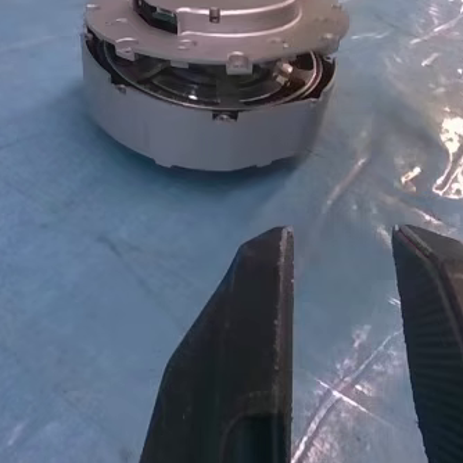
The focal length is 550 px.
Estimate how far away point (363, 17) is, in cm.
32.4
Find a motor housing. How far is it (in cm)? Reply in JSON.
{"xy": [208, 82], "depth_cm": 17.7}
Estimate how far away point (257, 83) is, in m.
0.182
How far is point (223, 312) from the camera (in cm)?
7.3
